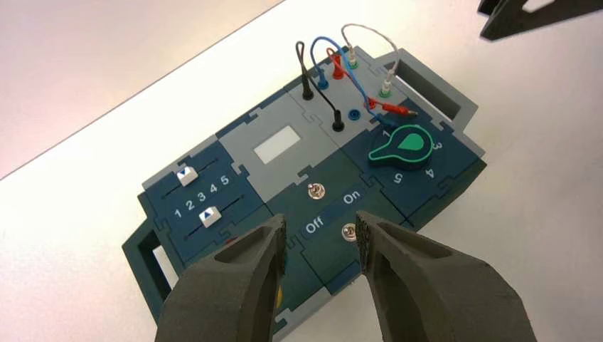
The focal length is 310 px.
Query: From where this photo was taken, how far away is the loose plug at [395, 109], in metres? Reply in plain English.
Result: About 0.321 meters.
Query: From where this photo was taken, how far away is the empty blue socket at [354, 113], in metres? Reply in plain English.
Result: About 0.343 meters.
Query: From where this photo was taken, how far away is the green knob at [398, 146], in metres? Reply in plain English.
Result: About 0.299 meters.
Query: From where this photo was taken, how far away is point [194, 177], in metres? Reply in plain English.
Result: About 0.333 meters.
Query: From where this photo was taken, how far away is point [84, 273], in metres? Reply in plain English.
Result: About 0.400 meters.
